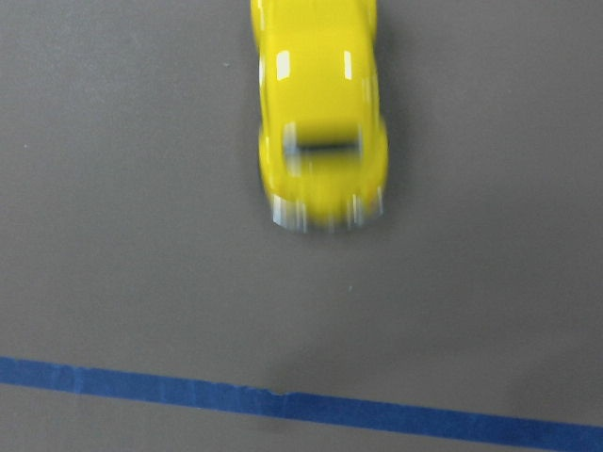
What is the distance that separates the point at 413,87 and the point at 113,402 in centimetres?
17.4

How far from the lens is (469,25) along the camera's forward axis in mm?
184

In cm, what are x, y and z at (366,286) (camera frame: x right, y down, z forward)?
(2.6, 2.3, 17.1)

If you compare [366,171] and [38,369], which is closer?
[366,171]

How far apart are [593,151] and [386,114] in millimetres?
83

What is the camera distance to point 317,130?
0.489 ft

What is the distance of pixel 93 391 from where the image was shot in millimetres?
170

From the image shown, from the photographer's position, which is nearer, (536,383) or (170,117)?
(536,383)

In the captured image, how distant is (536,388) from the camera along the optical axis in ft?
0.53

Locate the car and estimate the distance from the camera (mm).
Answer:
(320, 123), 149 mm

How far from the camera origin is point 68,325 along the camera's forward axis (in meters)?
0.17

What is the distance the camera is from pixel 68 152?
0.19 metres

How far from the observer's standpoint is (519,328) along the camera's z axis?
0.544ft

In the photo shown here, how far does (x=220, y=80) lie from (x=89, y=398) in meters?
0.14

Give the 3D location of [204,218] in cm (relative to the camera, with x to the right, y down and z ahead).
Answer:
(-3.9, -0.4, 17.9)

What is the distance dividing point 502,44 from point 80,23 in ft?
0.60

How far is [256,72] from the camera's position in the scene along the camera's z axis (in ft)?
0.61
